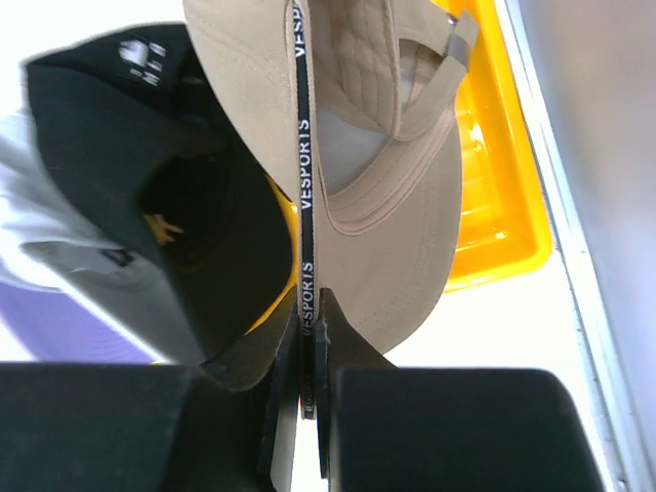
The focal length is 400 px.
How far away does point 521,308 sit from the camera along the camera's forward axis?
0.35 metres

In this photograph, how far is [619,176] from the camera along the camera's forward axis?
11.04 inches

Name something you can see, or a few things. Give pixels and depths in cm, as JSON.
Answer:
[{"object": "yellow tray", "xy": [502, 164], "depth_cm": 30.8}, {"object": "tan hat", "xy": [390, 174], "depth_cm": 22.1}]

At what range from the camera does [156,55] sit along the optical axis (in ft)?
0.87

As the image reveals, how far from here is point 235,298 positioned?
296 millimetres

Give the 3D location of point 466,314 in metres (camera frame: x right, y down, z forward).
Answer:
(0.125, 0.056, 0.362)

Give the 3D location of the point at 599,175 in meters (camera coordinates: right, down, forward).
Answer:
(0.205, -0.058, 0.301)

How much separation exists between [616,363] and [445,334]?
15.1cm

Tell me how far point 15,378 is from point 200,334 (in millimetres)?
225

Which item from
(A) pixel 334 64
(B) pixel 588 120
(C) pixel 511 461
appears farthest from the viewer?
(B) pixel 588 120

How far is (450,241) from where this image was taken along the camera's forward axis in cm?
24.0

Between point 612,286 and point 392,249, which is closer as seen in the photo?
point 392,249

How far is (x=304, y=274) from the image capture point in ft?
0.38

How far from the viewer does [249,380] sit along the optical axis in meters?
0.07

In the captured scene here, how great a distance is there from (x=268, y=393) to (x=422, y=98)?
20.1 cm

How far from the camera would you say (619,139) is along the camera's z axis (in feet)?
0.88

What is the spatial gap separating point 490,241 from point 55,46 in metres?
0.43

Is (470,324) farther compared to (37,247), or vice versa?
(470,324)
